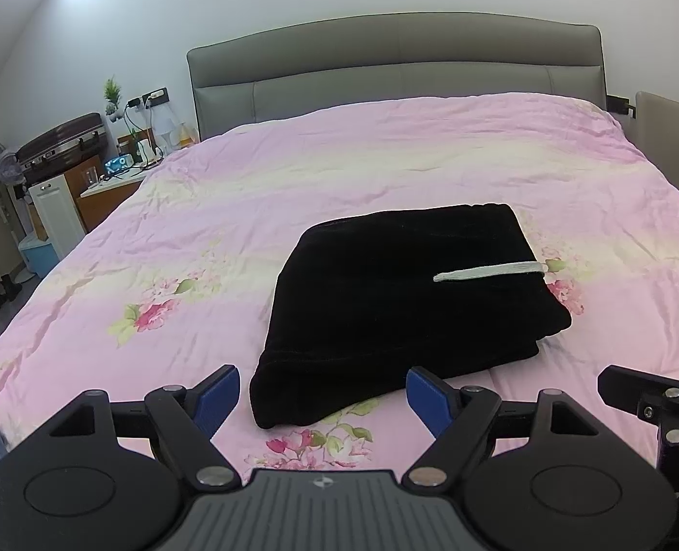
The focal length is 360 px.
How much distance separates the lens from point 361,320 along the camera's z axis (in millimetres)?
359

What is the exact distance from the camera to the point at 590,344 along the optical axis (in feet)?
1.129

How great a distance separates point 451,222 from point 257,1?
5.133 ft

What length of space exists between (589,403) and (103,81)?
7.894 feet

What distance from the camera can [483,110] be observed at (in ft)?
3.275

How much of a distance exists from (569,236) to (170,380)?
64.5cm

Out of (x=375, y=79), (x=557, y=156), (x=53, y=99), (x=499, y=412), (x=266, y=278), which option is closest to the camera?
(x=499, y=412)

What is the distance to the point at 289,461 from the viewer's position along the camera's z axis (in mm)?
289

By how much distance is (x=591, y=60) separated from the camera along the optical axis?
3.519 ft

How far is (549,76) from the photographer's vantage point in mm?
1140

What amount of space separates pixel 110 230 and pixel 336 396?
2.498 ft

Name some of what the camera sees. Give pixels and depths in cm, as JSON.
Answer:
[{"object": "folded black pants", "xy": [398, 311], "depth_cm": 36.1}, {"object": "pink floral bedspread", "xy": [272, 189], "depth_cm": 85.7}]

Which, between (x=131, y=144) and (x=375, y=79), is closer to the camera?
(x=375, y=79)

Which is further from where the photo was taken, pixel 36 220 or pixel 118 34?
pixel 36 220

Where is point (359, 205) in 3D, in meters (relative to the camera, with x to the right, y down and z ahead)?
(0.041, -0.141, 0.718)

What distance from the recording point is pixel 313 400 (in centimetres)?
32.9

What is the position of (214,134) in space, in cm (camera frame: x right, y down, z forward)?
(-57.1, -65.6, 150.8)

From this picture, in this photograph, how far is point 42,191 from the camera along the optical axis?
4.958 ft
